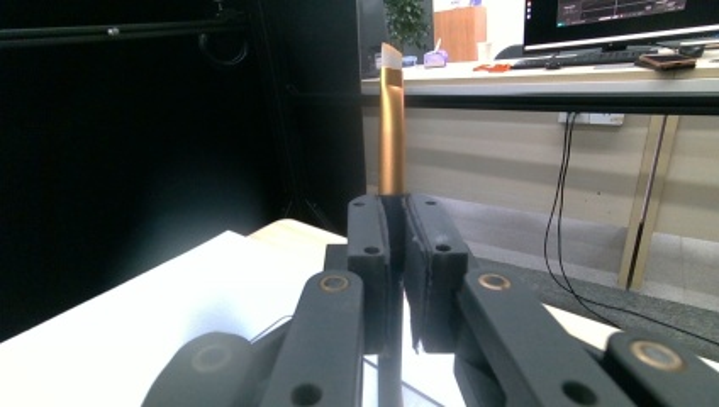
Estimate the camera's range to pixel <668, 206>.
110.9 centimeters

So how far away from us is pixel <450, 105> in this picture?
102.6 centimeters

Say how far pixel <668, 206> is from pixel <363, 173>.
96.7 centimeters

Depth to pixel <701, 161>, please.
102.2 centimeters

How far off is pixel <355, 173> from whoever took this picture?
137.8 centimeters

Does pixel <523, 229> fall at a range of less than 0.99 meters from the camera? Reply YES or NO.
NO

